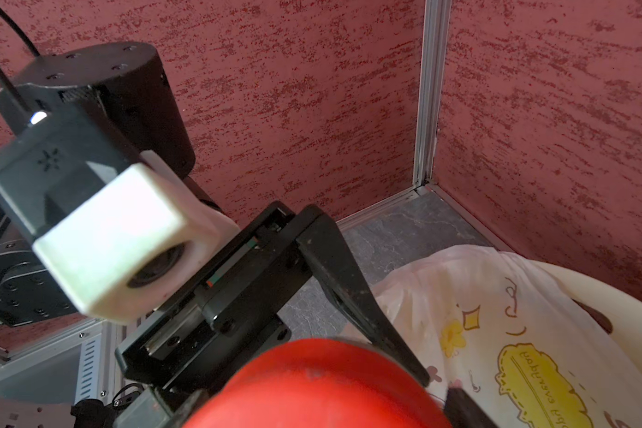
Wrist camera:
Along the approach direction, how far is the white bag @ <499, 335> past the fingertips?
0.155 m
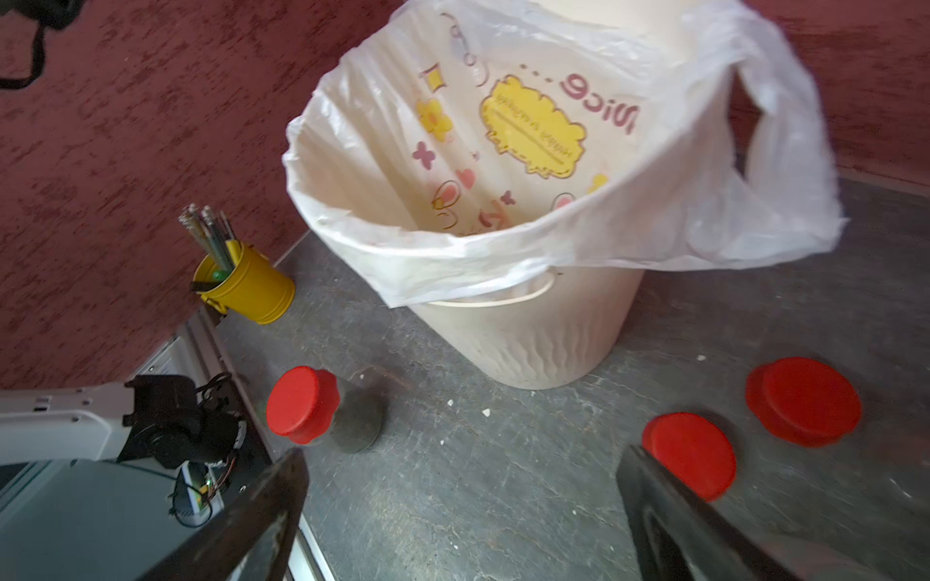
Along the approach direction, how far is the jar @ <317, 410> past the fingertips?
0.173 m
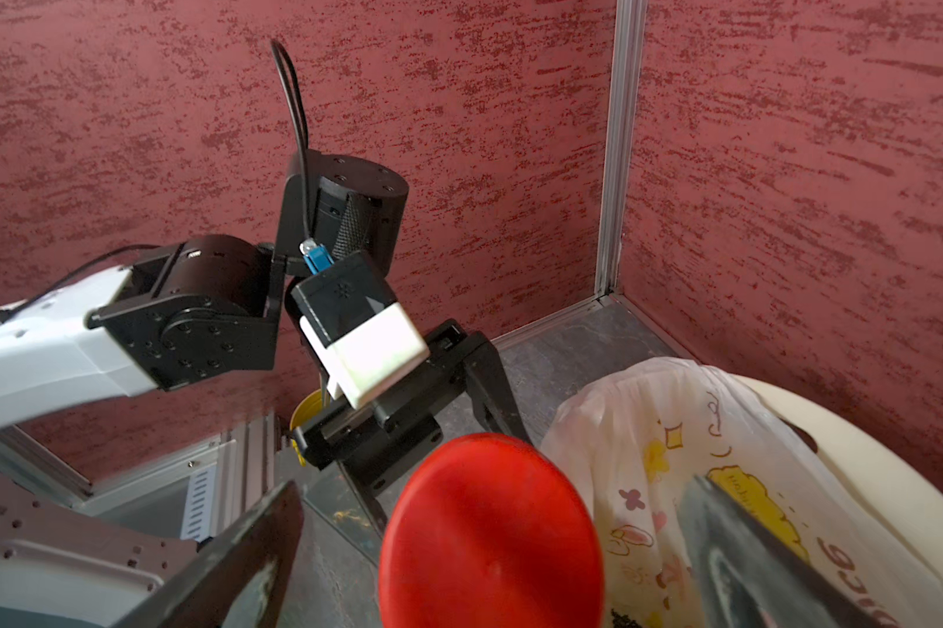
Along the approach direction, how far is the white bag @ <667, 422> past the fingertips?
0.186 m
